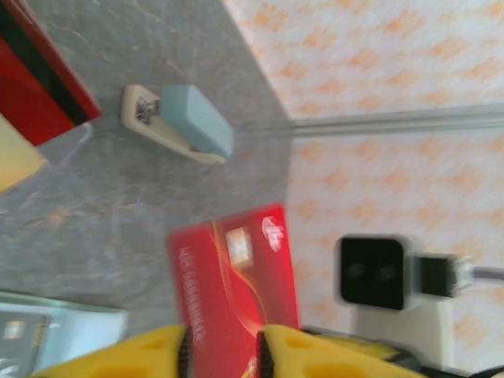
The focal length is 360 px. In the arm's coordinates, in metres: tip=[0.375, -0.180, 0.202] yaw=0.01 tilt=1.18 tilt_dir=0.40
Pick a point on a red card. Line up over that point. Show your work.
Red card: at (233, 269)
Spot straight below the gripper: (188, 334)
Offset right in the image ~ 0.020 m
Offset up in the image ~ 0.014 m
Image right, in the arm's axes = (cos(yaw), sin(yaw)) = (cos(0.01), sin(0.01)) = (1.000, 0.010)
Image up, in the arm's axes = (-sin(yaw), cos(yaw)) = (-0.010, 1.000)
Move = offset right * image right + offset up * image up = 0.020 * (1.000, 0.010) + 0.014 * (-0.010, 1.000) = (0.020, 0.014) m
Target = tip + move = (0.375, -0.180) + (0.020, 0.014) = (0.395, -0.166) m
Length of the move = sqrt(0.020**2 + 0.014**2) = 0.024 m
Lined up already (within 0.02 m)? 0.024 >= 0.02, so no
